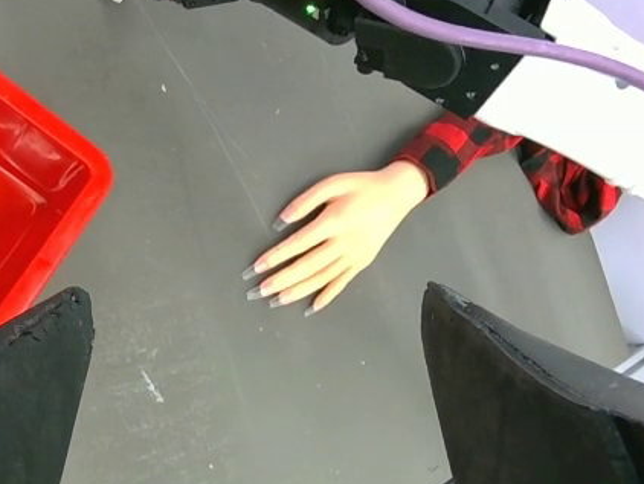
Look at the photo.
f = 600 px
> Where along the depth axis is the nails @ (254, 271), counting from the camera?
a) 0.292 m
b) 0.491 m
c) 0.173 m
b
